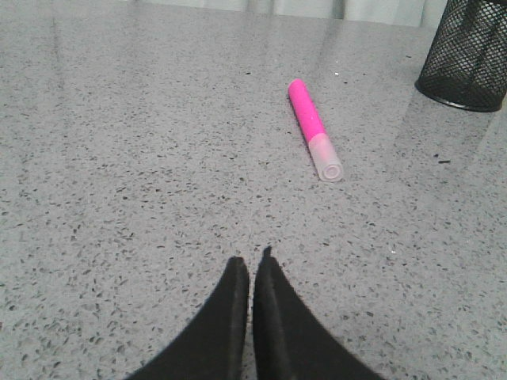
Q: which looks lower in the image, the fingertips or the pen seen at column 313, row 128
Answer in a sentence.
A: The fingertips are lower in the image.
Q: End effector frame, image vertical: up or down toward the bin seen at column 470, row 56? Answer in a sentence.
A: Camera frame says up.
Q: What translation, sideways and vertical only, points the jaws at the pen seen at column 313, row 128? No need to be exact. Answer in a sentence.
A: Translate 4 cm to the right and 1 cm up.
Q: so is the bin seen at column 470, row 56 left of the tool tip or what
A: No.
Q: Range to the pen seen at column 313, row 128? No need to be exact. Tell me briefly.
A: About 27 cm from the camera.
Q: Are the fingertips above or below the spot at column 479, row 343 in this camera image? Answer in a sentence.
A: The fingertips appear above the spot at column 479, row 343 in the camera image.
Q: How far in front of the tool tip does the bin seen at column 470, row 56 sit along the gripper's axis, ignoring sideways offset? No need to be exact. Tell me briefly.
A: Something like 26 cm.
